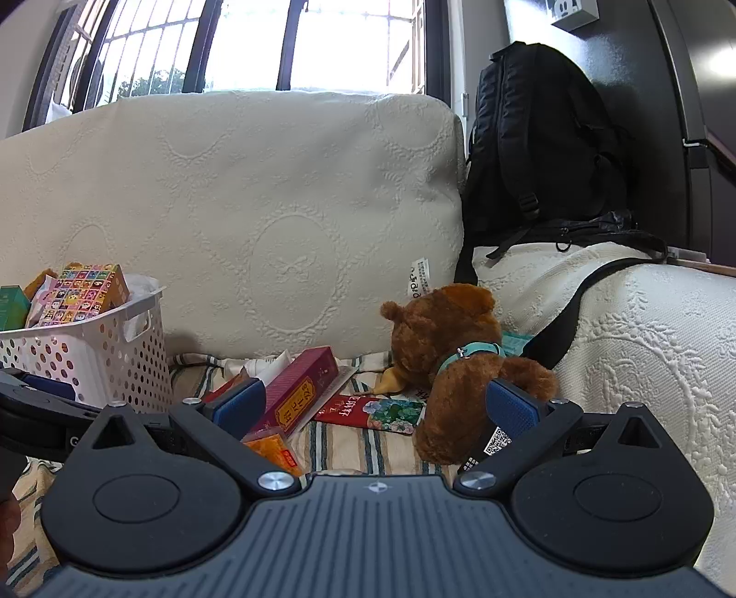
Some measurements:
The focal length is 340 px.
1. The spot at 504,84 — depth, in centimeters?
52.1cm
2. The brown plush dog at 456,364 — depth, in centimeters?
29.9cm
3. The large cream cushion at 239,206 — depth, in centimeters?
47.2cm
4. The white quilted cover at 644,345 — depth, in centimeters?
21.8cm
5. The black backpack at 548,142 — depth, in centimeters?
46.5cm
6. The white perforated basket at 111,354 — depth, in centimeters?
22.6cm
